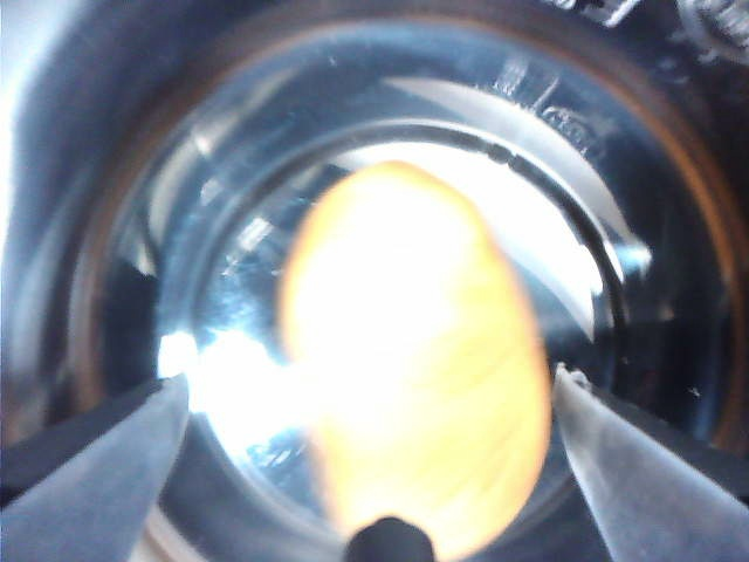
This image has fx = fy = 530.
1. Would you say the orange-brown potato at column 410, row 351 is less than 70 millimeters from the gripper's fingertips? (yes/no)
Yes.
